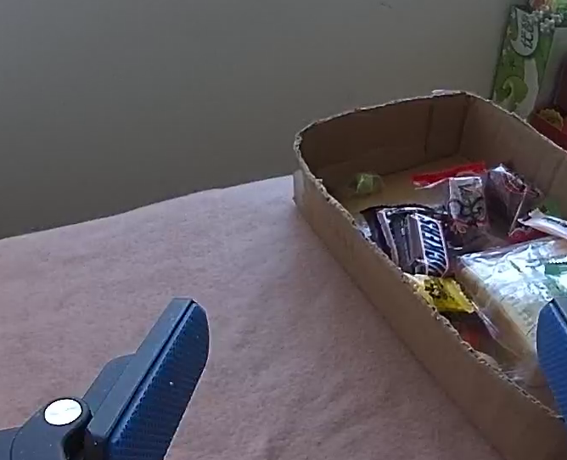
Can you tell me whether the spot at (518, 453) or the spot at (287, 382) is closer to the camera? The spot at (518, 453).
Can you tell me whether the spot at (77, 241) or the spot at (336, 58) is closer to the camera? The spot at (77, 241).
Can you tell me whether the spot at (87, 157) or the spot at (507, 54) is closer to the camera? The spot at (87, 157).
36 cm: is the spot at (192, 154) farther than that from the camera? Yep.
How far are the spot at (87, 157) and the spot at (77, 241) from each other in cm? Around 43.1 cm.
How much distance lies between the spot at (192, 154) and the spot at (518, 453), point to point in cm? Around 69.1 cm.
